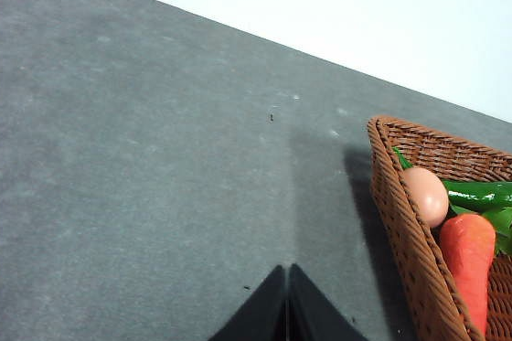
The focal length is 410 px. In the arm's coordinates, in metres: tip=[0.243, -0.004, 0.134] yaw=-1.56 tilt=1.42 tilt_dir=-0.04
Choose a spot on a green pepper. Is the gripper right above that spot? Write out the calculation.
Green pepper: at (501, 195)
Going straight down, the gripper lands: below the image
Gap right in the image ≈ 0.228 m
Gap up in the image ≈ 0.237 m
Image right, in the arm's axes = (cos(yaw), sin(yaw)) = (cos(-1.56), sin(-1.56)) = (0.011, -1.000)
Image up, in the arm's axes = (-sin(yaw), cos(yaw)) = (1.000, 0.011)
Move = gap right × image right + gap up × image up = 0.228 × (0.011, -1.000) + 0.237 × (1.000, 0.011) = (0.240, -0.225) m
Goal = tip + move = (0.243, -0.004) + (0.240, -0.225) = (0.483, -0.229) m
Distance to move = √(0.240² + (-0.225)²) = 0.329 m
Lined up (within 0.02 m)? 0.329 ≥ 0.02, so no
